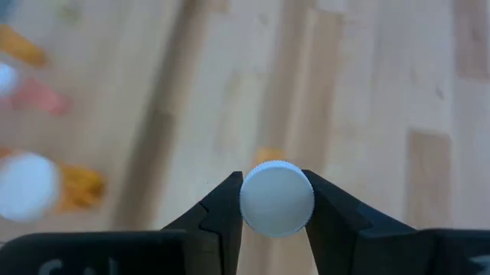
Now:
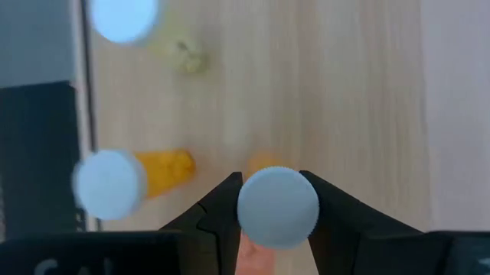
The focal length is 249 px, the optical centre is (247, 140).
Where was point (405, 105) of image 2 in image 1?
[151, 53]
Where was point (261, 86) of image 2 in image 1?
[91, 30]
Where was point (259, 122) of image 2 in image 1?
[83, 45]
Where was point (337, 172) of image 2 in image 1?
[109, 76]
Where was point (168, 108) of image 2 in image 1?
[42, 29]
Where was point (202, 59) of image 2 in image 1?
[70, 11]
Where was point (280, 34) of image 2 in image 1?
[110, 10]
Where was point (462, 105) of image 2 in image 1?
[208, 80]
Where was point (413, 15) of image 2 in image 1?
[168, 17]
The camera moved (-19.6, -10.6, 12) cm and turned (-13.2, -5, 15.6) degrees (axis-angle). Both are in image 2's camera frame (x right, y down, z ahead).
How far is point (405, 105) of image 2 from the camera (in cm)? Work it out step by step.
Same point in image 1: (151, 53)
Lens distortion: small
Without the rotation = (151, 53) rotated by (13.2, 5, -15.6) degrees = (138, 17)
Disparity in x = 138 - 405 = -267 px
Pixels from centre = 138 - 247 = -109 px
Depth = (focal length * move right - pixels from centre * move ahead) / disparity = (249 * (-19.6) - (-109) * 12) / (-267) = (-4880.4 - (-1308)) / (-267) = -3572.4 / (-267) = 13.4 cm
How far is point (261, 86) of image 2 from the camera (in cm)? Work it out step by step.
Same point in image 1: (91, 30)
Lens distortion: small
Without the rotation = (91, 30) rotated by (13.2, 5, -15.6) degrees = (71, 11)
Disparity in x = 71 - 261 = -190 px
Pixels from centre = 71 - 247 = -176 px
Depth = (focal length * move right - pixels from centre * move ahead) / disparity = (249 * (-19.6) - (-176) * 12) / (-190) = (-4880.4 - (-2112)) / (-190) = -2768.4 / (-190) = 14.6 cm
